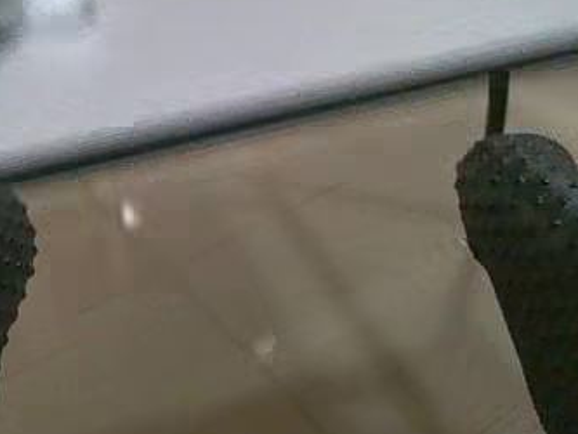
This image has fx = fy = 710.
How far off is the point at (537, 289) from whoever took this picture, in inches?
3.5 in, roughly.
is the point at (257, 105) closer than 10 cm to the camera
nope
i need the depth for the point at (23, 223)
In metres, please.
It's about 0.100 m away.
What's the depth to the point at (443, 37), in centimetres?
I'd say 33.7 cm.
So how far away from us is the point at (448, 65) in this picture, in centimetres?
Depth: 31.8 cm.
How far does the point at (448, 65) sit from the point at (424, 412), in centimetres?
My estimate is 73.1 cm.
